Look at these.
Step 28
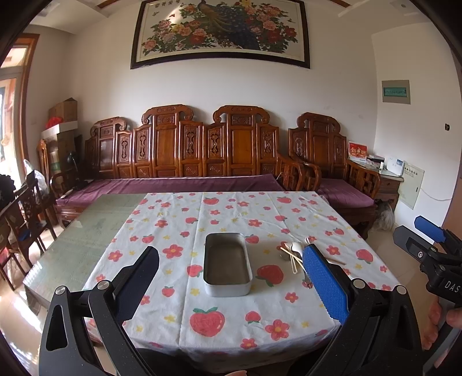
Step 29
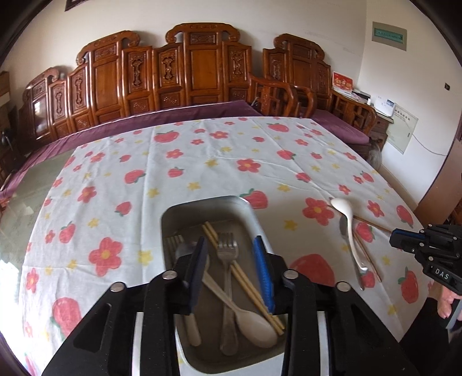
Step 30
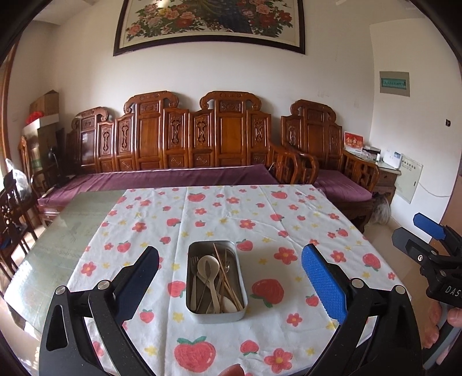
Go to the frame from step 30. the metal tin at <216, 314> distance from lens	27.7 cm
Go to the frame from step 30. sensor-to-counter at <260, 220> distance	64.0 cm
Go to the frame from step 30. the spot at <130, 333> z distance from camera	24.6 cm
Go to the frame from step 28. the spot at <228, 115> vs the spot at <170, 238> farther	The spot at <228, 115>
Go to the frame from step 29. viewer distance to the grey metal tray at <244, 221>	27.0 cm
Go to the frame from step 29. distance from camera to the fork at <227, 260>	22.2 cm
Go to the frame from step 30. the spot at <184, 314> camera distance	31.5 cm
